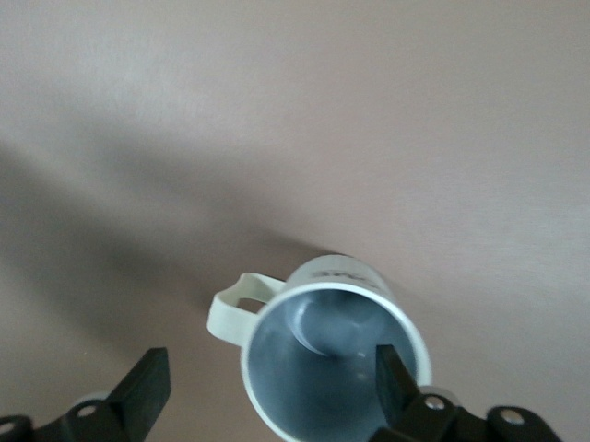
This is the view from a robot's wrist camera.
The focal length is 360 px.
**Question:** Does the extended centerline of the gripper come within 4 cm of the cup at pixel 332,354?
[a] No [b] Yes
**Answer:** a

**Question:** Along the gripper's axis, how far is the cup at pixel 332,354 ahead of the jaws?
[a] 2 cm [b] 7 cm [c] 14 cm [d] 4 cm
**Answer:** b

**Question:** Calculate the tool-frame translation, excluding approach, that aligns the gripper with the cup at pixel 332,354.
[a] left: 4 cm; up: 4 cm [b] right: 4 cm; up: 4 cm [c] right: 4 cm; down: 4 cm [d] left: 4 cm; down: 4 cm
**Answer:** c

